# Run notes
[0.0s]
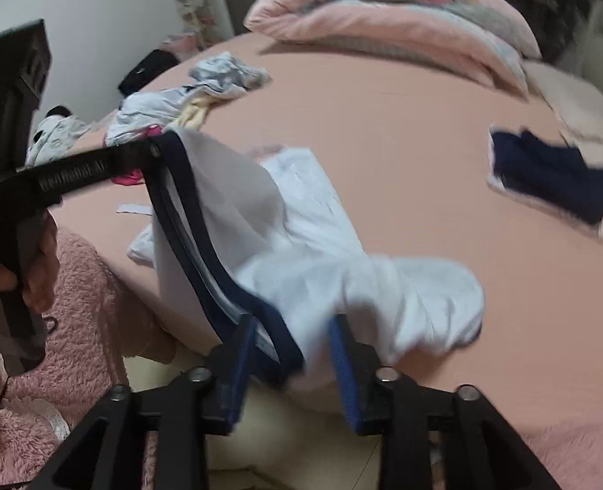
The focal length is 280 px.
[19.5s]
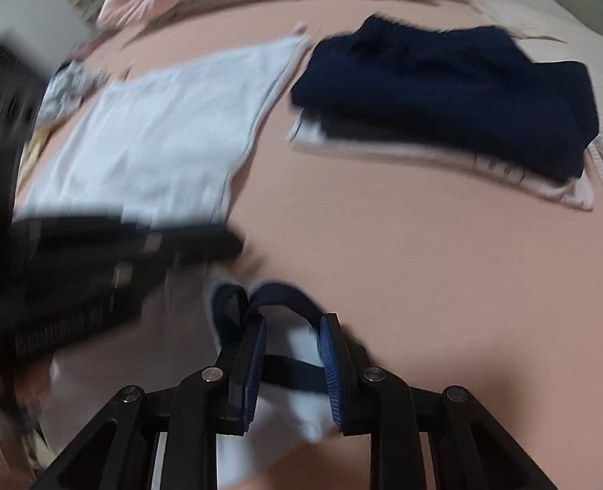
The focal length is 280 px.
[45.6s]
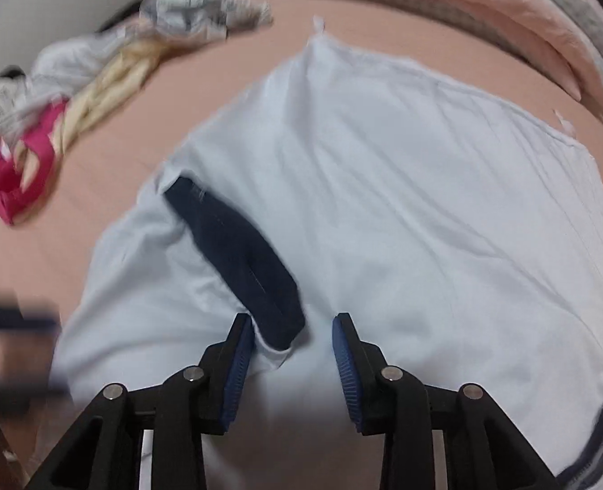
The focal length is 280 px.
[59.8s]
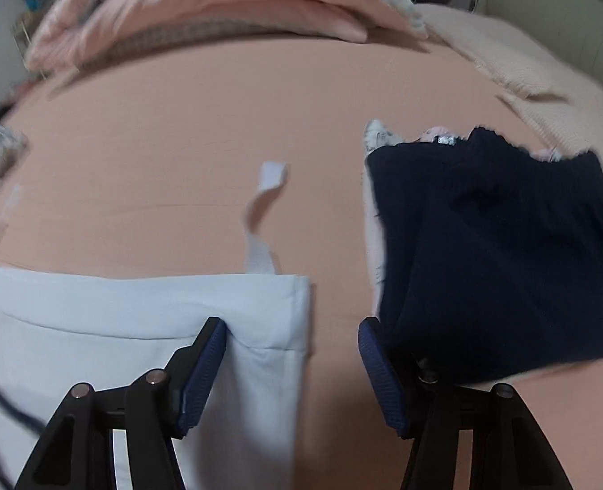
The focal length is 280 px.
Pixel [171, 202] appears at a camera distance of 6.8 inches.
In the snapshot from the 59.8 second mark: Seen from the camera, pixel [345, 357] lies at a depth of 4.6 inches.
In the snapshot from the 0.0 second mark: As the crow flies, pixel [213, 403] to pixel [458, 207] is 13.6 inches.
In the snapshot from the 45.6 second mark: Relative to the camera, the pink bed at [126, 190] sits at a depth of 6.6 inches.
